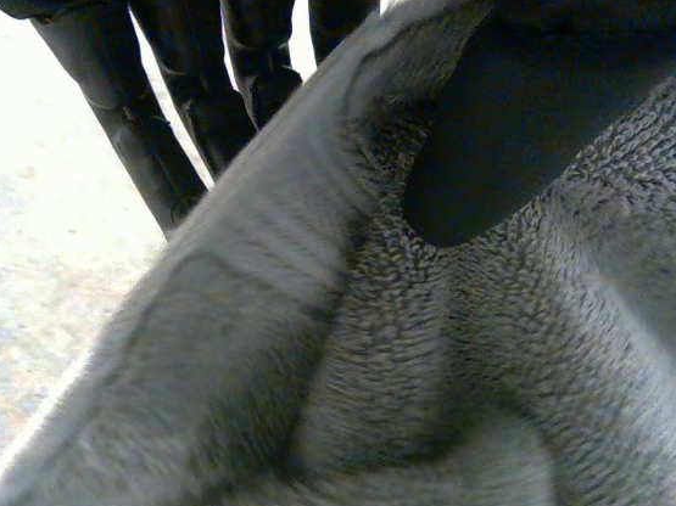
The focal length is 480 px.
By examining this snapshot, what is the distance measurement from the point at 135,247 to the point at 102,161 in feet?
0.386

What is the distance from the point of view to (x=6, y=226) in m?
0.556

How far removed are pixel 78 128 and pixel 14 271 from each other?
19.3 centimetres

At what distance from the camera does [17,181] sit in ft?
1.843

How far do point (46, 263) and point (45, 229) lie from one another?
4.2 cm

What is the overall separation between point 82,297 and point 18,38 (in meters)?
0.324

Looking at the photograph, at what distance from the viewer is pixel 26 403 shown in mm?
560

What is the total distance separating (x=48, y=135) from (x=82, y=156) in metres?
0.044

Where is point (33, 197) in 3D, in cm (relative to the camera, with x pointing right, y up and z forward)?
(-37.0, 6.7, 56.9)

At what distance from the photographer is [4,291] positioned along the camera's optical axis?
554 millimetres

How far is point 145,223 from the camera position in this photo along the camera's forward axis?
2.048 feet

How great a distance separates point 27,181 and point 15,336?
7.34 inches

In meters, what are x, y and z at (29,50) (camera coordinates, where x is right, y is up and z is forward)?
(-0.376, 0.248, 0.571)

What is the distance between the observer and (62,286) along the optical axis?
0.580 m

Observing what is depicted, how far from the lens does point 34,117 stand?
1.876ft

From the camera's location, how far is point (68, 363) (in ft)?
1.903

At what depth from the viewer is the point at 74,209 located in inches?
23.17

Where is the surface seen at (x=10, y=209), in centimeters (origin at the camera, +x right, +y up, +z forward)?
(-39.1, 5.2, 55.8)
